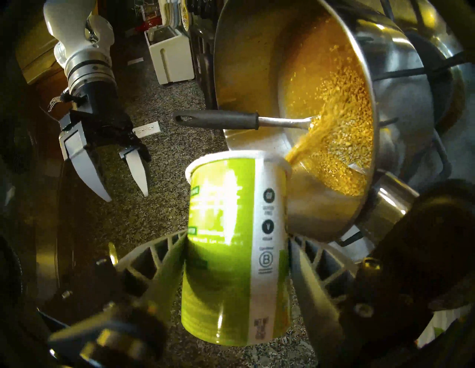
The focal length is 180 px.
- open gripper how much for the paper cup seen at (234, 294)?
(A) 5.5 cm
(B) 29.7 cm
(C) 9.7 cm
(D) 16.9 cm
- (A)
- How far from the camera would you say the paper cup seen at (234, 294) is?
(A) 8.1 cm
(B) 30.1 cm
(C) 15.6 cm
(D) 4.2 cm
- (A)
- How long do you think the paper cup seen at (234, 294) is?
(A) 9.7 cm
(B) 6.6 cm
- (A)
